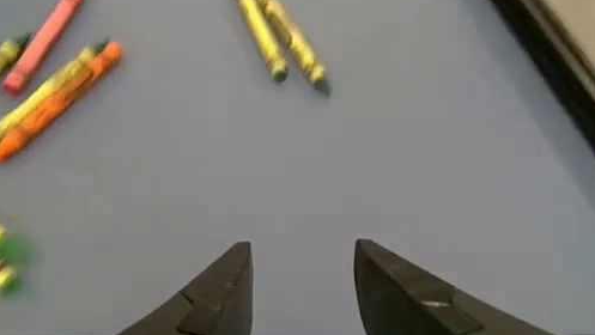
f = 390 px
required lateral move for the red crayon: Left.
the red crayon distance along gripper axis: 15 cm.
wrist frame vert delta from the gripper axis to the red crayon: 7 cm up.
